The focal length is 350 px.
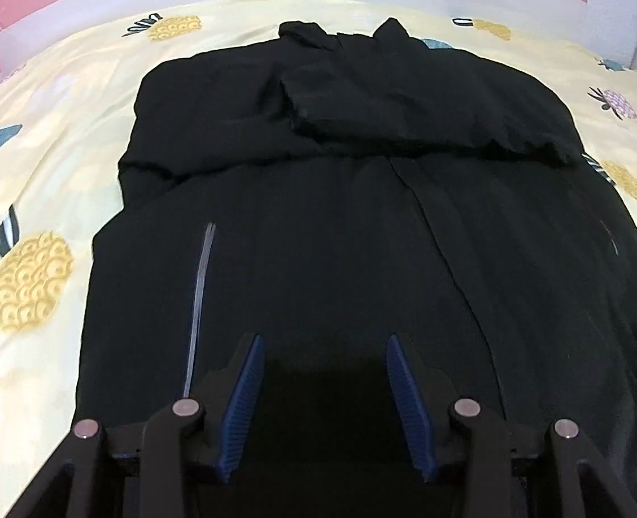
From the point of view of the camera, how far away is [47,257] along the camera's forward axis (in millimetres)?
242

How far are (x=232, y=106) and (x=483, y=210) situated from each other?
0.789ft

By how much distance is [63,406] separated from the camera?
171 millimetres

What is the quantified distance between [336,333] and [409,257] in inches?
2.74

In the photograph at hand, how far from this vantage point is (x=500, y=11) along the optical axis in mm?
648

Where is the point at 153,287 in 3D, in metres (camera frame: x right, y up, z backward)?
(-0.102, -0.018, -0.198)

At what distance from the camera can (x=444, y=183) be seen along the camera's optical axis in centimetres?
26.6

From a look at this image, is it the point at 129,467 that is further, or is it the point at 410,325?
the point at 410,325

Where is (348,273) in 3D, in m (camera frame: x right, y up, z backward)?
(0.018, -0.009, -0.210)

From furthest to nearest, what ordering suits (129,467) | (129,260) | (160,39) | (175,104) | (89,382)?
1. (160,39)
2. (175,104)
3. (129,260)
4. (89,382)
5. (129,467)

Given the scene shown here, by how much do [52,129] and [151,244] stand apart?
371 millimetres

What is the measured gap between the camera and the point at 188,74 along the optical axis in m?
0.324

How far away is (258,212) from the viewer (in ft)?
0.774

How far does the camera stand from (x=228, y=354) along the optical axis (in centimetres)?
18.4

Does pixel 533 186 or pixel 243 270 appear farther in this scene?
pixel 533 186

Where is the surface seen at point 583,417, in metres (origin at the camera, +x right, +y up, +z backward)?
(0.154, -0.093, -0.143)

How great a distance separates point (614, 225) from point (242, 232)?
34.8 centimetres

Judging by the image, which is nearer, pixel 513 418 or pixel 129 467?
pixel 129 467

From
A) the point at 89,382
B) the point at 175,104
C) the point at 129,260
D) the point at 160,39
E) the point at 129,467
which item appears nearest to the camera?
the point at 129,467

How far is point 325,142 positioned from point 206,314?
17.8cm

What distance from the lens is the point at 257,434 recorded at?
0.159m

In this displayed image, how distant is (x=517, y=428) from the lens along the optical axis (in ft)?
0.225

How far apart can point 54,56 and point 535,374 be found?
97.6cm
